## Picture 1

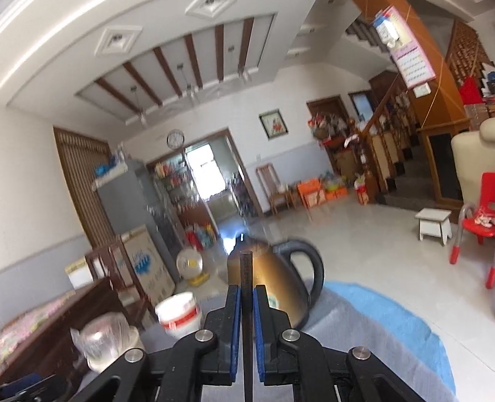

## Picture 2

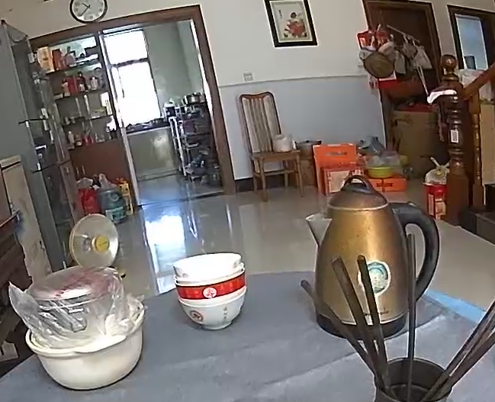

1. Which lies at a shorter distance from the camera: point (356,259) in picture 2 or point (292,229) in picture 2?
point (356,259) in picture 2
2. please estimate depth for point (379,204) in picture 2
2.2 feet
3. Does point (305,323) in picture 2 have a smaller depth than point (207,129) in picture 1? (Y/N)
Y
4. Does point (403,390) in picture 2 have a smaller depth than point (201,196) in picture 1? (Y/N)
Y
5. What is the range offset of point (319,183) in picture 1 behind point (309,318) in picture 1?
12.3 feet
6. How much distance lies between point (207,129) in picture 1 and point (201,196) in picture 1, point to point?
4.6 feet
